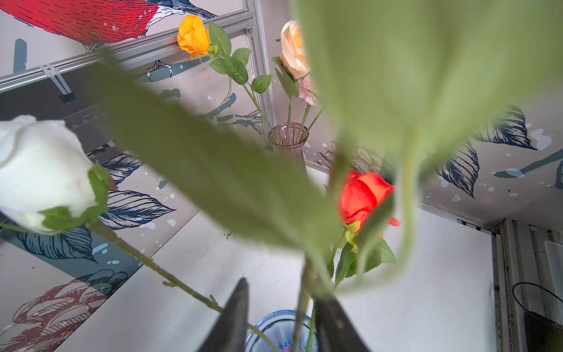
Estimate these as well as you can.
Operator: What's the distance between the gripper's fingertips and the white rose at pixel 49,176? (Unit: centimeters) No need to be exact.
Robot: 12 cm
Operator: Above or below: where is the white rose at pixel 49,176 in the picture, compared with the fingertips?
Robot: above
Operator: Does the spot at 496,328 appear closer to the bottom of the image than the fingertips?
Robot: yes
